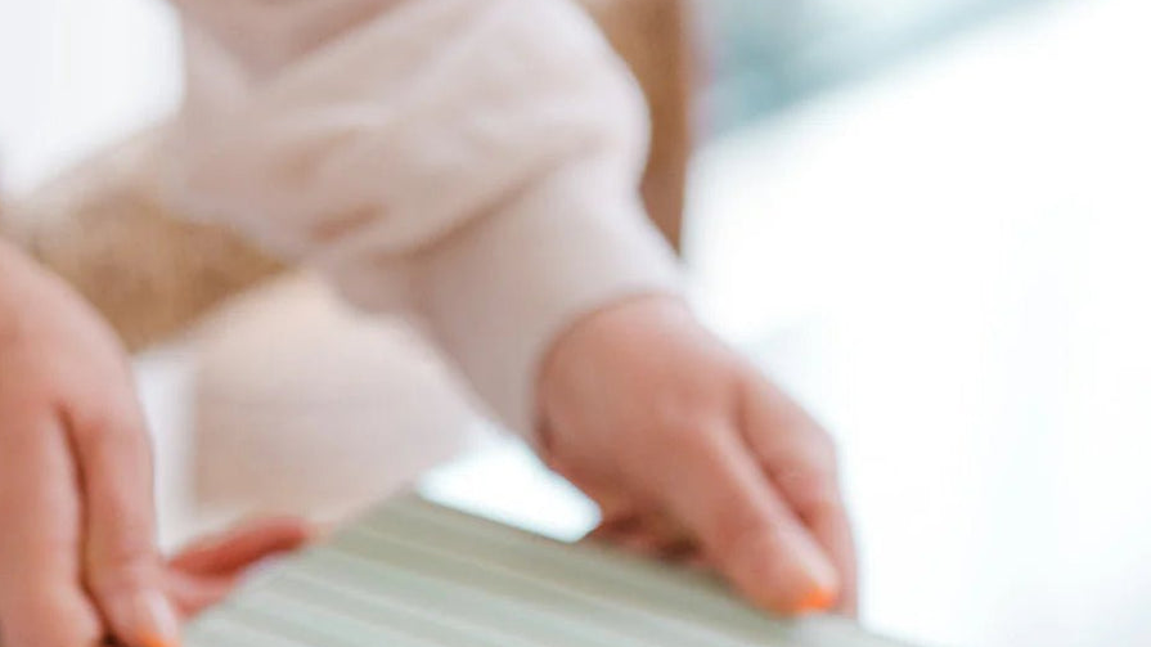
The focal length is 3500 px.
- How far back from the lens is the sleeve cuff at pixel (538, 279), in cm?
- 129 cm
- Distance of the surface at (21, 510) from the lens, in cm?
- 116 cm
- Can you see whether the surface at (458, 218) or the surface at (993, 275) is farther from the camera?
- the surface at (993, 275)
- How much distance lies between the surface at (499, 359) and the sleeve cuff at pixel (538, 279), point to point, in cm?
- 4 cm
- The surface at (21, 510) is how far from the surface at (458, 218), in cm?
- 24 cm
